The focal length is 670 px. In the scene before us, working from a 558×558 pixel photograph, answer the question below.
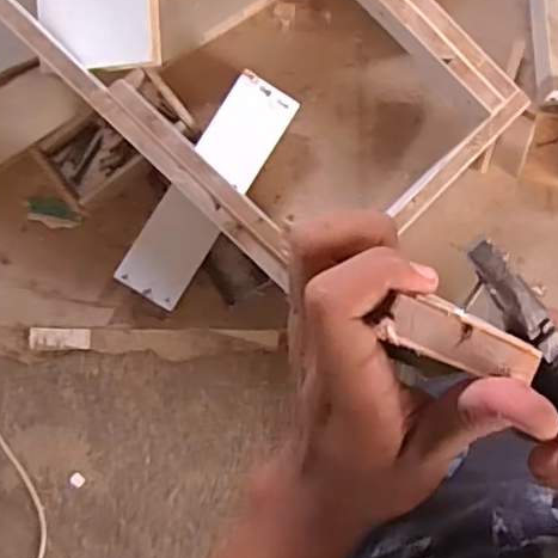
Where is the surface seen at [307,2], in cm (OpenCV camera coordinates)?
(3.1, -28.9, 67.6)

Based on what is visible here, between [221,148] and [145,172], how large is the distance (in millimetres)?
81

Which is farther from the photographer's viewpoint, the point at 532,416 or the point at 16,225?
the point at 16,225

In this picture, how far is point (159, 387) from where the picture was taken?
144.3 cm

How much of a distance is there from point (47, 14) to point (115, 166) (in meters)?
0.160

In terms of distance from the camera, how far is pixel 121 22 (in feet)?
2.235

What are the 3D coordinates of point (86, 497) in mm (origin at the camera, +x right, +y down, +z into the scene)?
(-375, 423, 1414)

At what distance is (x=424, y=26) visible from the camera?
1.870 ft

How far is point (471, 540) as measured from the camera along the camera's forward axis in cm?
36.1

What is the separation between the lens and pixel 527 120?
0.644 metres

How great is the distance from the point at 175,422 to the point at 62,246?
0.818 metres

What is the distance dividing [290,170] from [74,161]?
8.53 inches

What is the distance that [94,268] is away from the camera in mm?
689

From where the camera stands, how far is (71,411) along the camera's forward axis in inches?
55.92

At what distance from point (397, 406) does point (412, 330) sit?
1.59 inches

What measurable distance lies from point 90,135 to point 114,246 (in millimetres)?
115

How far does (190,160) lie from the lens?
1.963ft

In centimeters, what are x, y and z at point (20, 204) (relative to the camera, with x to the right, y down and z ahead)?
(-26.0, -7.9, 70.2)

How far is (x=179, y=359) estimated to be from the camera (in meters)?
1.450
